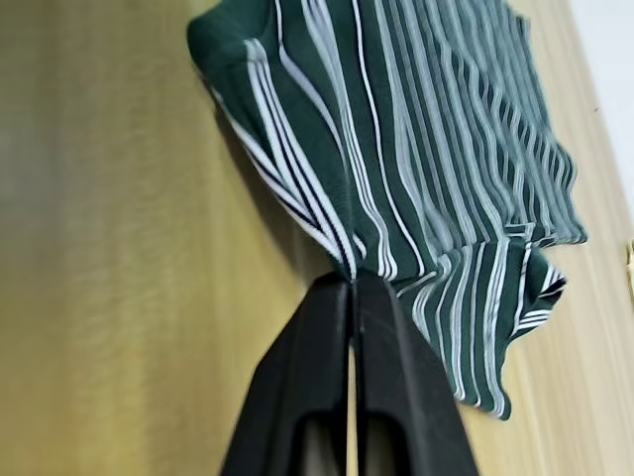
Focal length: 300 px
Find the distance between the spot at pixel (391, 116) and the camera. The depth is 18.0 cm.
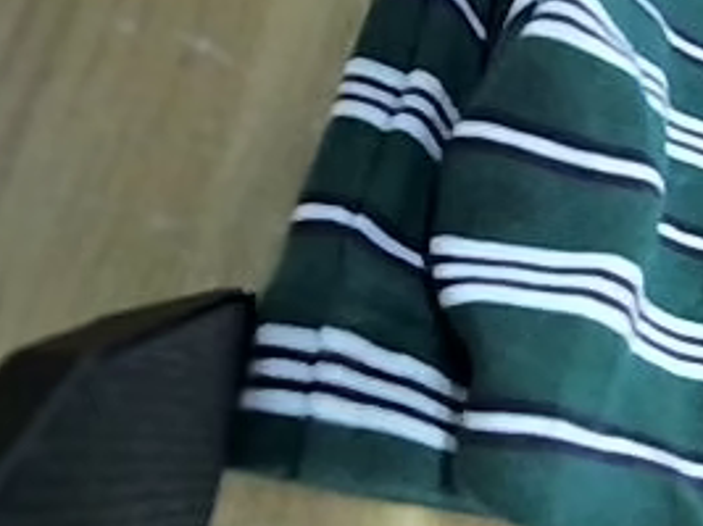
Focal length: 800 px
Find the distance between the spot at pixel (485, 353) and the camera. The depth is 10.5 cm.
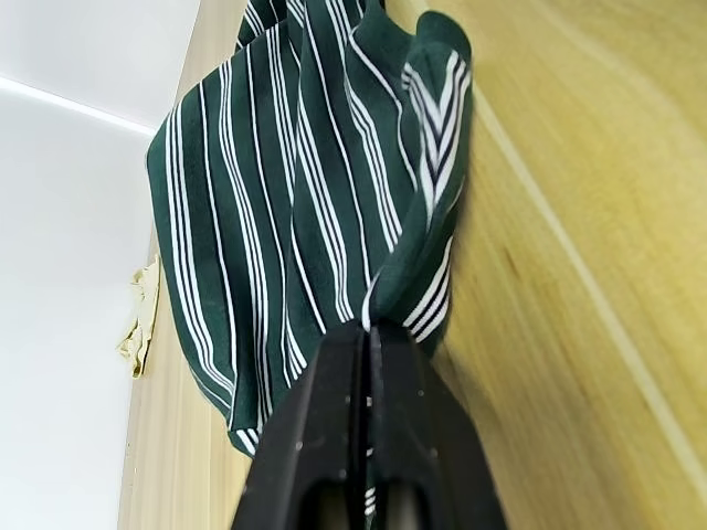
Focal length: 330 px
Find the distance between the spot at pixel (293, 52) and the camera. The depth is 20.6 cm.
